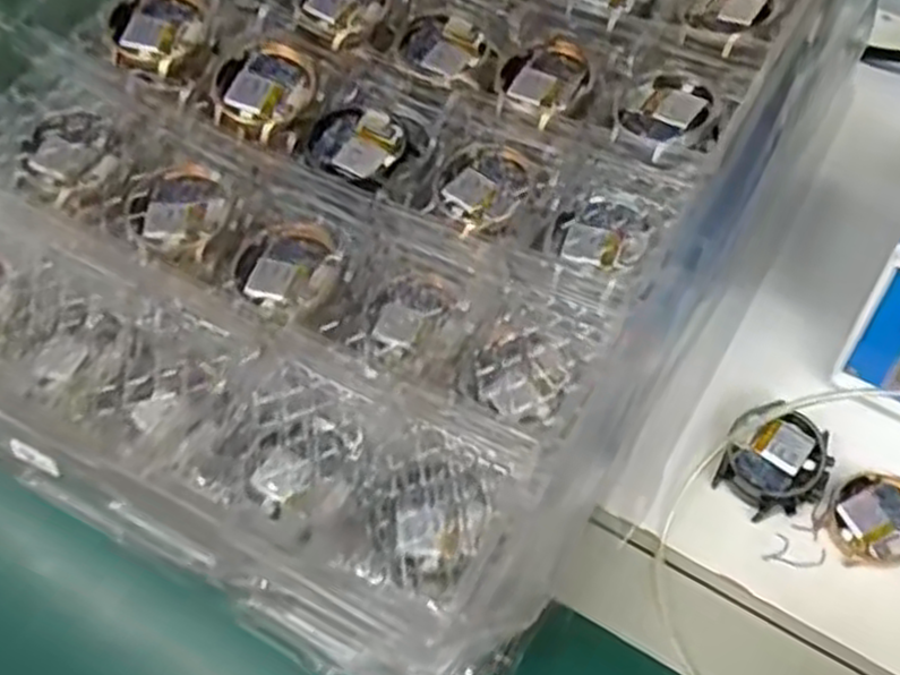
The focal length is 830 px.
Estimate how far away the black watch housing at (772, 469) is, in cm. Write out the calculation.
Edge pixels: (717, 463), (833, 462)
Real size ~ 5.4 cm
Size in the image = sqrt((833 - 717)**2 + (463 - 462)**2) = 116 px
Depth = focal length * real size / size in the image = 830 * 5.4 / 116 = 38.6 cm
